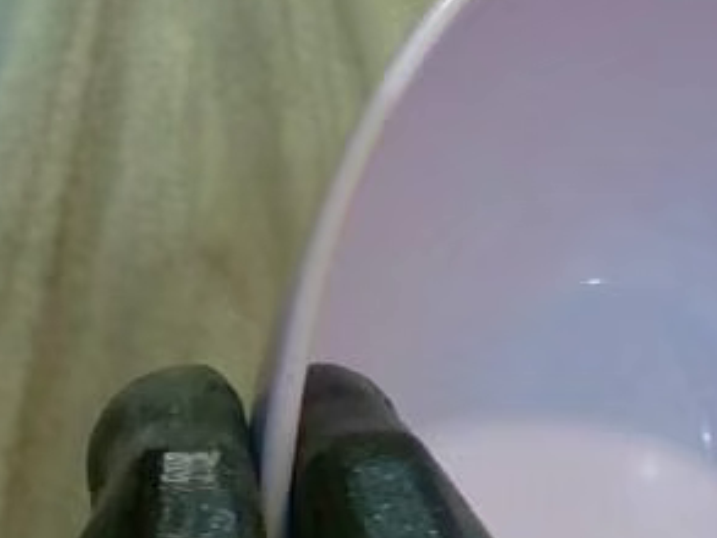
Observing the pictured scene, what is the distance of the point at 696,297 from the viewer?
0.146 metres

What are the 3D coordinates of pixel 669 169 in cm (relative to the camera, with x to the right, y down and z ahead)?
(3.9, -1.2, 13.6)

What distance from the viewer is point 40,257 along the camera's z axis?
171mm

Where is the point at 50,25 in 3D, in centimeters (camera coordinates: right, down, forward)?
(-6.9, -5.5, 21.8)

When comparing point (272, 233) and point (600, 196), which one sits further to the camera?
point (272, 233)

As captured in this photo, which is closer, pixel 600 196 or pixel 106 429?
pixel 106 429

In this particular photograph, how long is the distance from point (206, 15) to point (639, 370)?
16.0cm

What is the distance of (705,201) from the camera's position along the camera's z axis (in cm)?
14.1

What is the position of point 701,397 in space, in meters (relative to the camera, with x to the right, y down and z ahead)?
(0.048, 0.019, 0.150)

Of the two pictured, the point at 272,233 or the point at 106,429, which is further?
the point at 272,233

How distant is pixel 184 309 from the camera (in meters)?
0.185

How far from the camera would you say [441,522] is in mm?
66

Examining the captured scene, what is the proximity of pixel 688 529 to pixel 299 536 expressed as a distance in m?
0.095

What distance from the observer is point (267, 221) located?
0.219m

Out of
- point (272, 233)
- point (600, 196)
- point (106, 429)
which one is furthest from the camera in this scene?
point (272, 233)

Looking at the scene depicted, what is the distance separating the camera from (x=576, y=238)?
0.436 ft

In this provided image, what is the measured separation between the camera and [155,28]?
0.791 ft

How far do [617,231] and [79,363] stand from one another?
0.086m

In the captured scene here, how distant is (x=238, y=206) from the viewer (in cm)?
21.6

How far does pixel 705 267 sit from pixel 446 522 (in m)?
0.090

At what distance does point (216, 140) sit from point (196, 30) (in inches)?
1.58

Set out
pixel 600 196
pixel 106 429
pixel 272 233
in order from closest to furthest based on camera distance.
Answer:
pixel 106 429
pixel 600 196
pixel 272 233

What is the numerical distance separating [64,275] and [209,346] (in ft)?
0.098
